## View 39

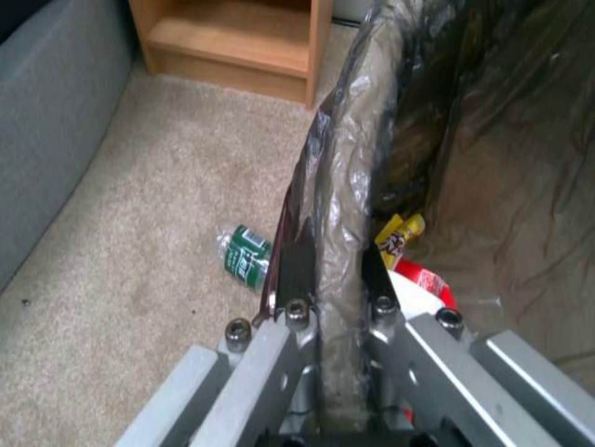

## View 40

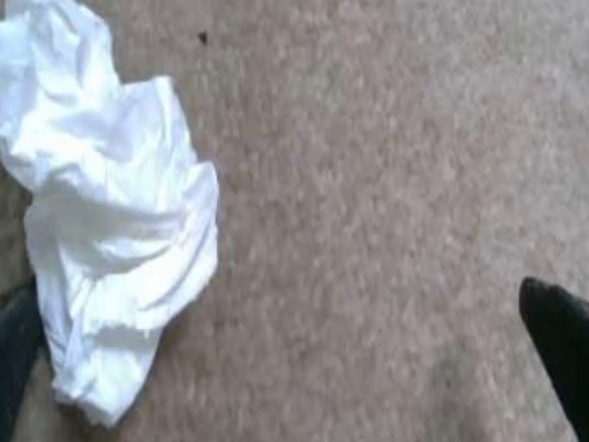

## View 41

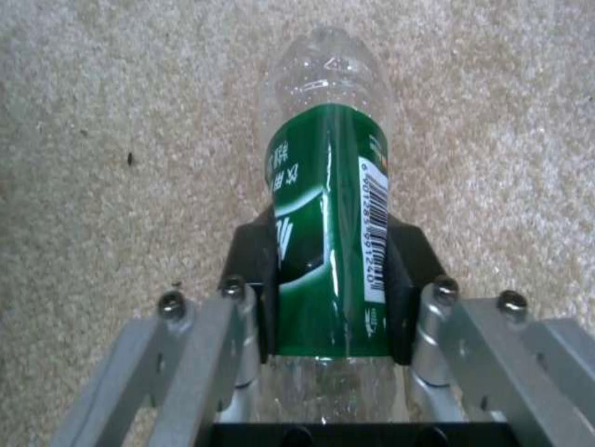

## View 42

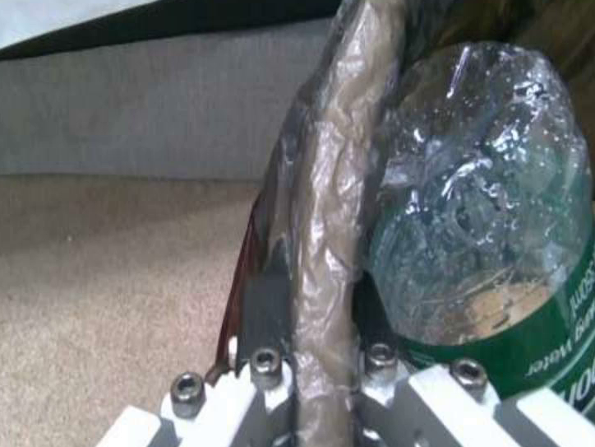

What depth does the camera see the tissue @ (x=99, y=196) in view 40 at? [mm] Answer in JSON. {"result_mm": 101}
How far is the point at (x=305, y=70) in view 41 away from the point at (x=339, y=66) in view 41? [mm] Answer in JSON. {"result_mm": 14}
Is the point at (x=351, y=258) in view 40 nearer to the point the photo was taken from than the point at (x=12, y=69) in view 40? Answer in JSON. {"result": false}
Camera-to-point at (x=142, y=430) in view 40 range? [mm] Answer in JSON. {"result_mm": 115}
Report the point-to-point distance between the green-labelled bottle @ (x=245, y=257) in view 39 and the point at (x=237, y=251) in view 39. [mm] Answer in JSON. {"result_mm": 16}
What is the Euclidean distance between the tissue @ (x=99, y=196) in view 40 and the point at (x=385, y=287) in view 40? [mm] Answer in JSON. {"result_mm": 79}
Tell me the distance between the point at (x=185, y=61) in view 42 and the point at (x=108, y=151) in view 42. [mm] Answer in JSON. {"result_mm": 153}
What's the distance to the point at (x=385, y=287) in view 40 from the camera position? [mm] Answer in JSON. {"result_mm": 147}
